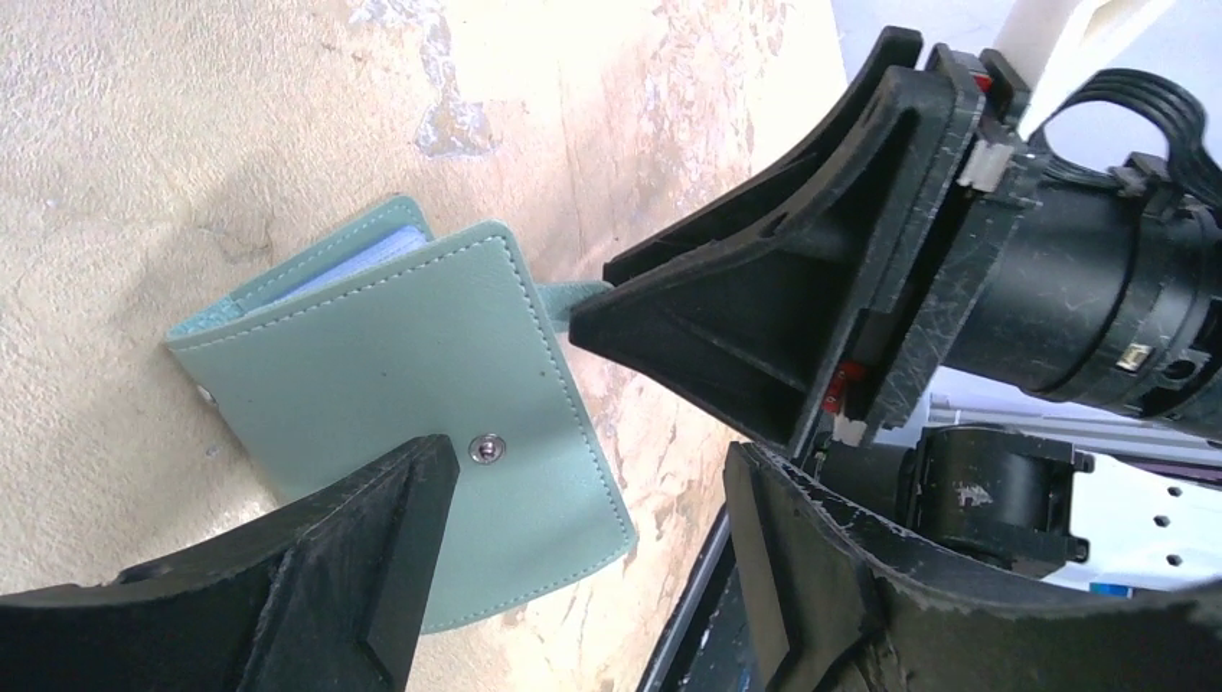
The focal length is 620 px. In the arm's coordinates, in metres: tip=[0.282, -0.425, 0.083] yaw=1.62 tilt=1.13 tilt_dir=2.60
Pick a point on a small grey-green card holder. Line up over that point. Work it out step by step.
Small grey-green card holder: pixel (384, 345)
Going straight down, the gripper lands at: (530, 443)
Offset right in the image ~ -0.035 m
Offset up in the image ~ 0.026 m
Image right, in the arm's axes = (cos(yaw), sin(yaw)) = (cos(1.62), sin(1.62)) = (-0.049, 0.999)
Image up, in the arm's axes = (-sin(yaw), cos(yaw)) = (-0.999, -0.049)
Move = offset right * image right + offset up * image up = -0.035 * (-0.049, 0.999) + 0.026 * (-0.999, -0.049) = (-0.024, -0.036) m
Target = tip + move = (0.282, -0.425) + (-0.024, -0.036) = (0.258, -0.461) m
Length of the move = sqrt((-0.024)**2 + (-0.036)**2) = 0.043 m
Lined up before moving (within 0.02 m)? 0.043 >= 0.02, so no
